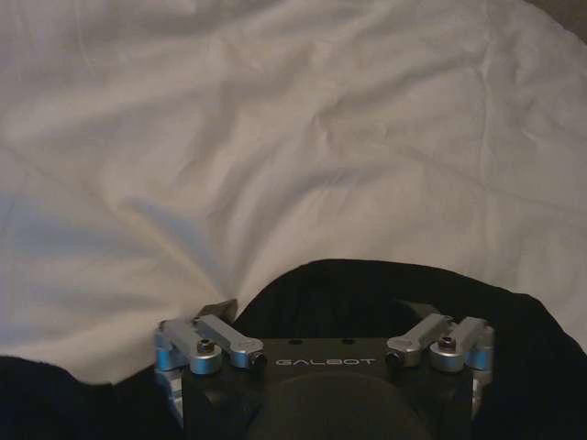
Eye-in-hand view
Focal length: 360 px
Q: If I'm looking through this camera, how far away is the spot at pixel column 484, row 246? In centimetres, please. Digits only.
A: 29.4
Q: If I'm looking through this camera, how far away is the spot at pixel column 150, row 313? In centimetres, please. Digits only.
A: 18.3
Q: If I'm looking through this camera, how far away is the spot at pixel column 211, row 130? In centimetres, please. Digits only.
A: 26.5
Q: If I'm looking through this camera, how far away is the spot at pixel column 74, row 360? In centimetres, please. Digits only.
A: 16.1
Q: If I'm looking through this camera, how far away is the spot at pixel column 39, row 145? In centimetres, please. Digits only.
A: 19.6
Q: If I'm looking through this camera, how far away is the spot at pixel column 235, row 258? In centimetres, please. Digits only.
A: 21.2
